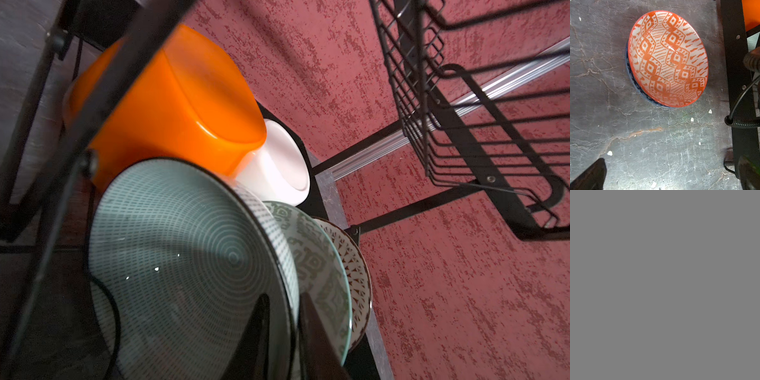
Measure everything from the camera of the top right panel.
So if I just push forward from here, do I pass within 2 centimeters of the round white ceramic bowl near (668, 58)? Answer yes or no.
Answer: No
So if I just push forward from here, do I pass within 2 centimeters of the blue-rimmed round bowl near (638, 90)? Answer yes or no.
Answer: No
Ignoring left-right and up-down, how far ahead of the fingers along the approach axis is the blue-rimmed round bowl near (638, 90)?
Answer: 0.076 meters
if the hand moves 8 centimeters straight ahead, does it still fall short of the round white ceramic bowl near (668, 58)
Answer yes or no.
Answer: Yes
